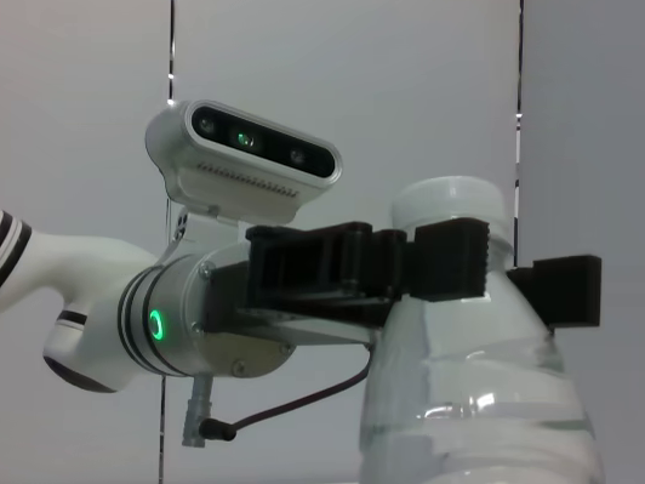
So how far away from us is the point at 309,118 in this picture? A rough figure will do.
=> 0.80 m
Is the distance from the camera to the point at 398,141 greater than the distance to the point at 626,189? Return a boolean.
=> true
How far from the point at 492,66 is the point at 626,189? A rough figure will do.
=> 0.24 m
What is the depth value of the point at 492,66? A rough figure will do.
=> 0.85 m
At what distance from the camera does the point at 546,151 appear? A rough figure will do.
=> 0.82 m
